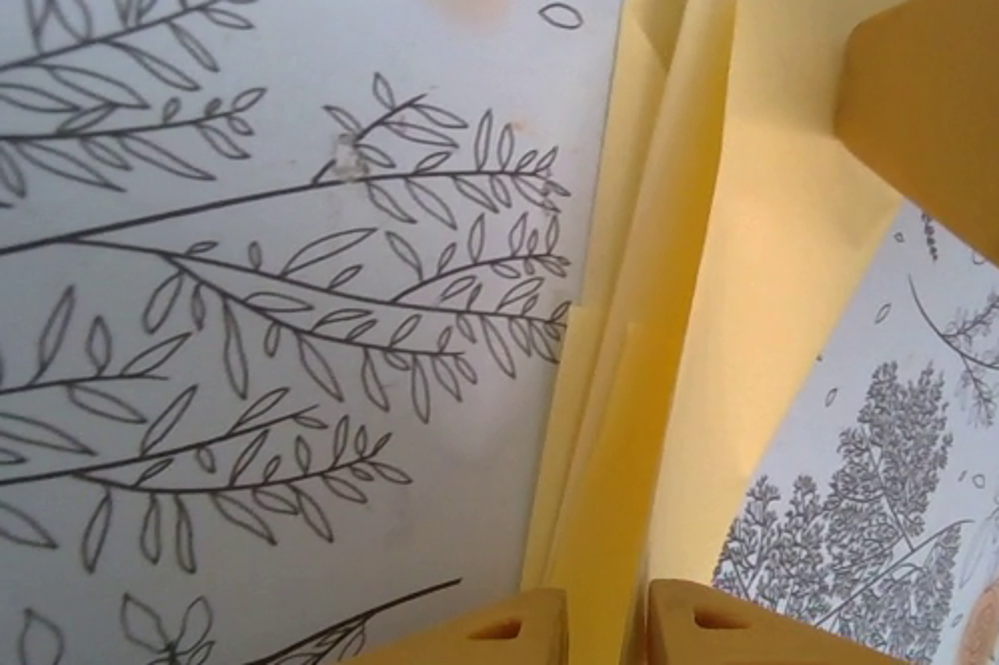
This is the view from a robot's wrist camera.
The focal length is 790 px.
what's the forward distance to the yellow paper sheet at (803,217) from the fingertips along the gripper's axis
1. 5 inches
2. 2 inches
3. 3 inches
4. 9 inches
2
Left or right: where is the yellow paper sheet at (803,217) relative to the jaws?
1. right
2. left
1
